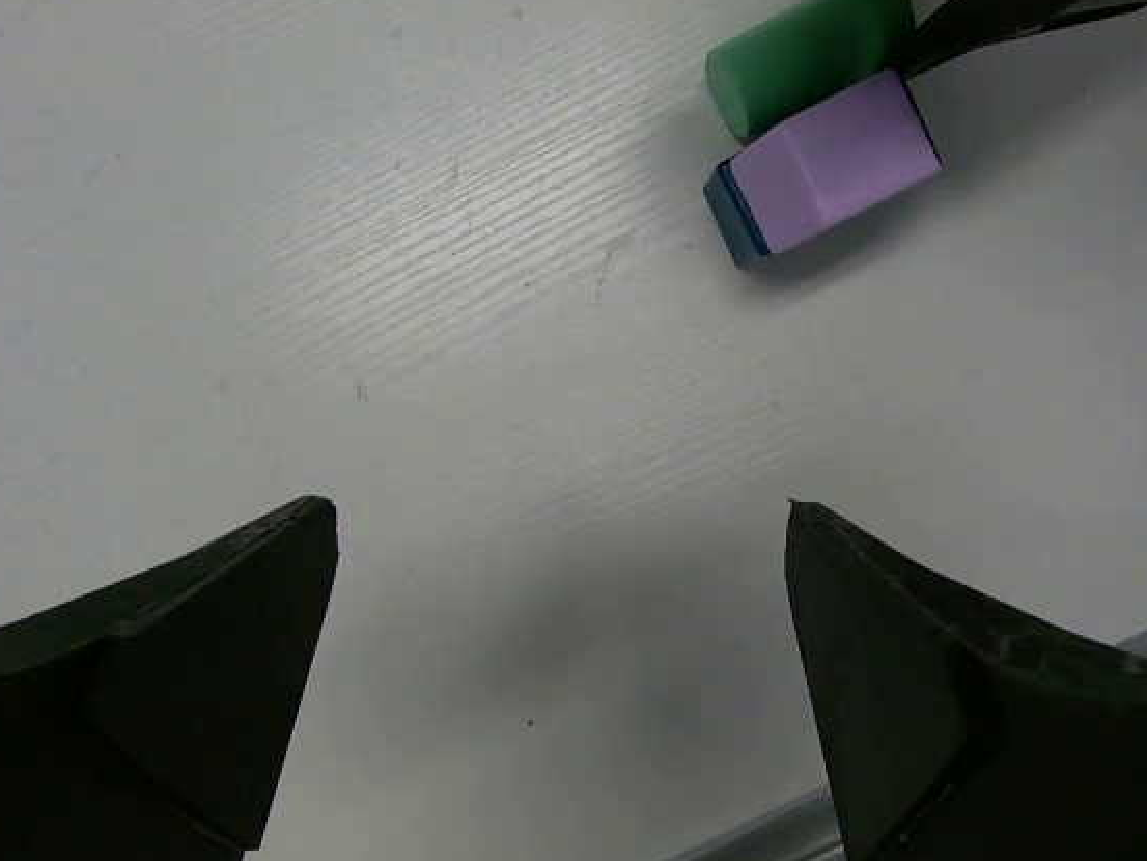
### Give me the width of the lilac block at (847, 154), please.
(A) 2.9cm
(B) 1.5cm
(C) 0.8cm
A

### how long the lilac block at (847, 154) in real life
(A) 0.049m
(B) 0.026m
A

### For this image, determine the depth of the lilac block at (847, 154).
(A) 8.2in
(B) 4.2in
A

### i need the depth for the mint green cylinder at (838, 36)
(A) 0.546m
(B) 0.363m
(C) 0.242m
C

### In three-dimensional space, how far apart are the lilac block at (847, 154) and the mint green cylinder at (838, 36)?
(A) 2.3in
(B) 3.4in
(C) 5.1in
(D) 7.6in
A

